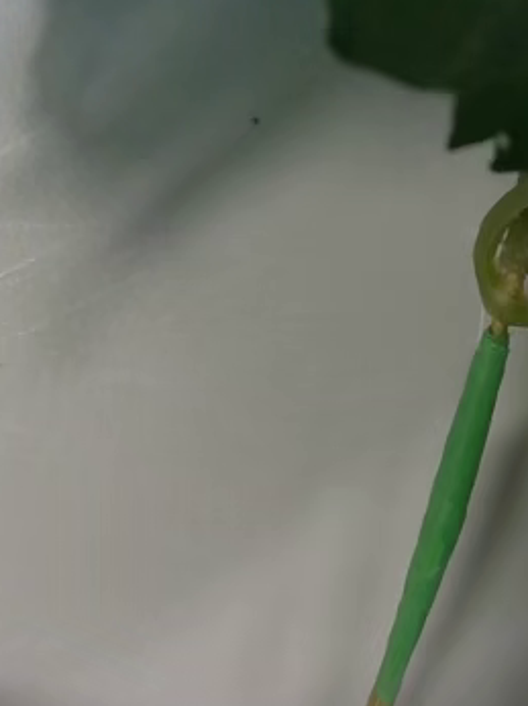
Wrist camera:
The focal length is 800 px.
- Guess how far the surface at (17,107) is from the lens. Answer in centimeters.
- ~10.1 centimeters
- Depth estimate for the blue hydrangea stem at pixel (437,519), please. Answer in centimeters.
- ~10.4 centimeters
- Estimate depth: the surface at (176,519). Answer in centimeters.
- ~10.5 centimeters
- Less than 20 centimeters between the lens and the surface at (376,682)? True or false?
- True
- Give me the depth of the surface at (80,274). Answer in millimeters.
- ~103 millimeters
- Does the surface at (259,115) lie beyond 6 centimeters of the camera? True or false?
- True
